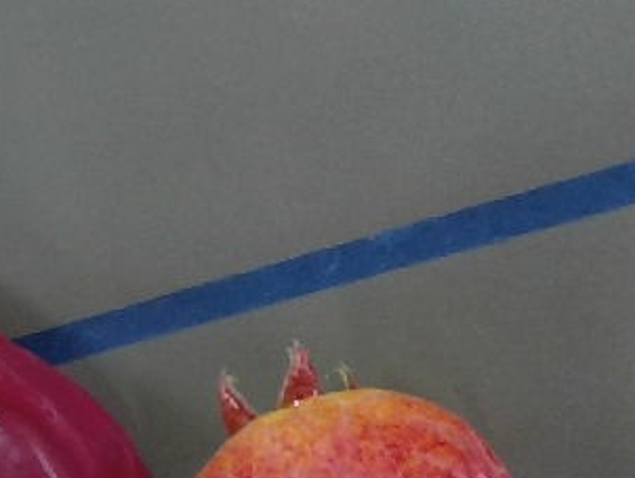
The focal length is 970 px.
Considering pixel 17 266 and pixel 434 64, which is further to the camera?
pixel 17 266

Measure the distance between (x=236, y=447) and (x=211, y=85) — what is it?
0.332ft

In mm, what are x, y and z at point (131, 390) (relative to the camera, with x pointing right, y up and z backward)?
(-49, -40, -257)

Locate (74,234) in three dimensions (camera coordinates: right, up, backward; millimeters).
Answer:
(-66, 1, -261)

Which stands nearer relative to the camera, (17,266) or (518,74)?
(518,74)

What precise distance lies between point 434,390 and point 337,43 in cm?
9.0

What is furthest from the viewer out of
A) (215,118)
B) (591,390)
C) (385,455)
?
(215,118)

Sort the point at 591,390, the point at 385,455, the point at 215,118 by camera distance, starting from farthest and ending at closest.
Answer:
the point at 215,118 → the point at 591,390 → the point at 385,455

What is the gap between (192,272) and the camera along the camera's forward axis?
0.254 metres

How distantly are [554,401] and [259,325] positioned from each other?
0.074 m

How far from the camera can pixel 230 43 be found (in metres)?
0.253

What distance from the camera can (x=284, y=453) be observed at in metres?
0.185

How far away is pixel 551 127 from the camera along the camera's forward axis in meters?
0.235

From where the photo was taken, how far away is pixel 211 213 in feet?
0.829

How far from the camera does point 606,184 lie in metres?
0.232

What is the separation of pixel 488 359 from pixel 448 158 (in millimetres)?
49

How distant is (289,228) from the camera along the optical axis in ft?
0.815

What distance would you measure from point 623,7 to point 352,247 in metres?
0.088

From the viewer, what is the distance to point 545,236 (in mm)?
235

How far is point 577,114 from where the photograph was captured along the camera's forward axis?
23.4 centimetres

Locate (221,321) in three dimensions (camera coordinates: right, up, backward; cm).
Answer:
(-2.5, -2.1, -25.2)

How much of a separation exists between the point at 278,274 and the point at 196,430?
45mm

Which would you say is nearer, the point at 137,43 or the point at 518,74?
the point at 518,74
